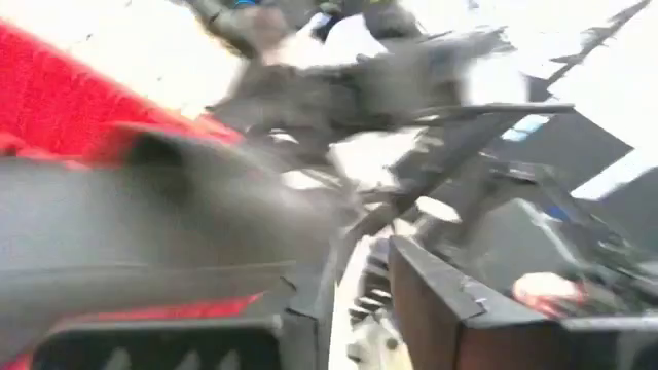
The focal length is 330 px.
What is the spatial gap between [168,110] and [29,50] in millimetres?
119

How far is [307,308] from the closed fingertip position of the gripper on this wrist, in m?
0.05

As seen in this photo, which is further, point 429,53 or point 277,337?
point 429,53

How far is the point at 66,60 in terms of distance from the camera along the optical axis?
0.30 meters

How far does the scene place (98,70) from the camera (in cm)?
32.2

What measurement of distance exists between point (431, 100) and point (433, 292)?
0.20 m

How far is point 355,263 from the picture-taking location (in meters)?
0.71

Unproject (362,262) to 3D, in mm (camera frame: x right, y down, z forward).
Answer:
(65, 158, 712)

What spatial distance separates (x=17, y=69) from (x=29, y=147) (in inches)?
3.46

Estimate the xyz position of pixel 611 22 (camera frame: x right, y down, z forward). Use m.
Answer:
(0.394, -0.235, 0.465)

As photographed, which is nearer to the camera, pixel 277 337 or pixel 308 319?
pixel 277 337

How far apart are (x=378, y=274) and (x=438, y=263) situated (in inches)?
29.99

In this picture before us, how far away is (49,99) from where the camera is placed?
0.32m

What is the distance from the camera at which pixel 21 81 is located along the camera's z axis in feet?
1.01

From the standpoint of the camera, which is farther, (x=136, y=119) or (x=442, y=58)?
(x=136, y=119)

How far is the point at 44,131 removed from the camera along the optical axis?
0.34 m

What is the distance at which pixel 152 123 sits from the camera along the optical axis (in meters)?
0.35

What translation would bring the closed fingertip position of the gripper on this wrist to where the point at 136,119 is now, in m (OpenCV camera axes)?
(-0.215, -0.091, 0.237)

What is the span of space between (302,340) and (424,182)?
0.60m

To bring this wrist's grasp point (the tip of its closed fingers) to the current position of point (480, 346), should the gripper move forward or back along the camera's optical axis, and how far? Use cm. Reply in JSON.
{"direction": "back", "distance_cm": 5.7}

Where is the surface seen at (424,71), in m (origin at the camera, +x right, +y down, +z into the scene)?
(0.066, -0.084, 0.237)

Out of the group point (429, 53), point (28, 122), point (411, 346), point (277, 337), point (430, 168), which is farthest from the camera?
point (430, 168)

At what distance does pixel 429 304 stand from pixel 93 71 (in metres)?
0.38

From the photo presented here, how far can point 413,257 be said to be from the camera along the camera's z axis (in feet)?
0.28

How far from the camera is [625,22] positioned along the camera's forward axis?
0.46 m

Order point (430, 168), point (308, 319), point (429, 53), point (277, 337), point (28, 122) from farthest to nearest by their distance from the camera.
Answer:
point (430, 168)
point (28, 122)
point (429, 53)
point (308, 319)
point (277, 337)

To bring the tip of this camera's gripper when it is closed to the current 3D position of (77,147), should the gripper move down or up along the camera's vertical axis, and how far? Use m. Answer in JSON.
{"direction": "up", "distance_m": 0.064}
